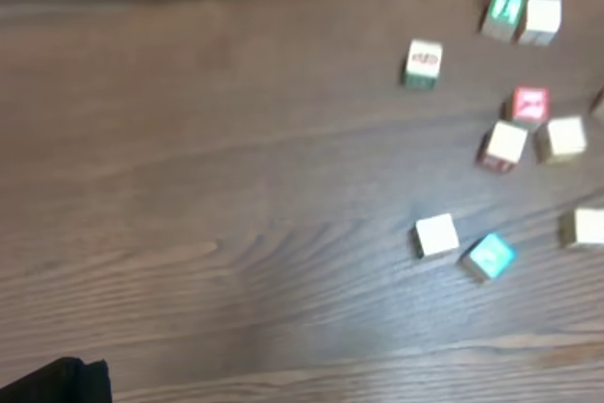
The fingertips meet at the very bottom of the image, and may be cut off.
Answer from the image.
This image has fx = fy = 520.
Q: Where does the blue-faced cube at pixel 490,258 sit laterally compared with the fingertips, in mm? A rough figure will do. Reply in plain English.
A: Compared with the fingertips, the blue-faced cube at pixel 490,258 sits off to the side by 127 mm to the right.
Q: How far in the gripper's pointing direction does the blue-faced cube at pixel 490,258 lie beyond the fingertips, in mm? A rough figure will do. Reply in plain English.
A: Moving straight along its axis, the tool tip reaches the level of the blue-faced cube at pixel 490,258 after 309 mm.
